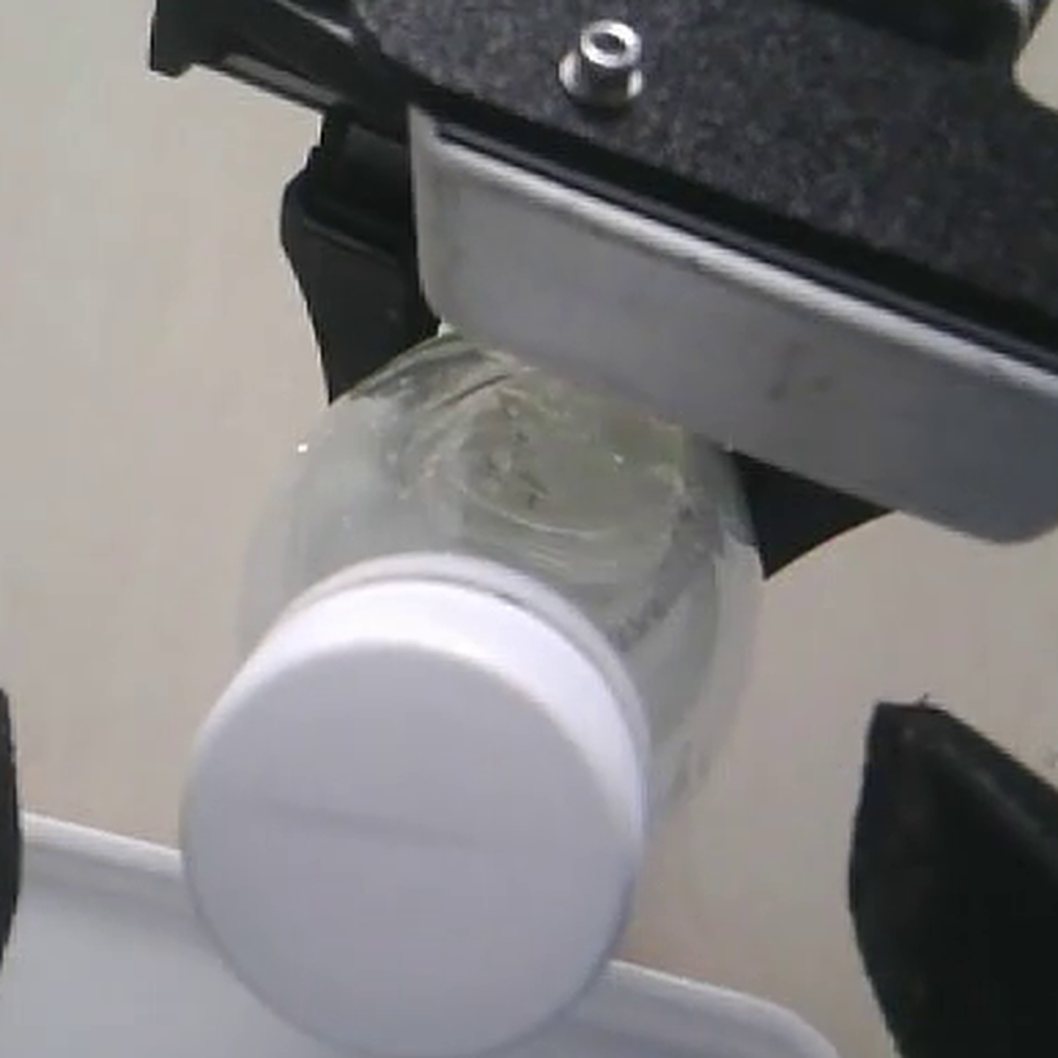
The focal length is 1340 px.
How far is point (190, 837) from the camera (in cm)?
12.1
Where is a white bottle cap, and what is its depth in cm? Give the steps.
Location: (415, 826)
Edge pixels: (405, 1054), (421, 558)
Size in pixels = sqrt((421 - 405)**2 + (1054 - 558)**2) = 496 px
Physical size ~ 4.4 cm
Distance from the camera = focal length * physical size / size in pixels = 1340 * 4.4 / 496 = 11.9 cm
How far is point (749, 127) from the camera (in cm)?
11.7
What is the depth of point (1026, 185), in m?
0.12
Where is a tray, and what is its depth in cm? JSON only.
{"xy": [121, 1045], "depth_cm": 35.5}
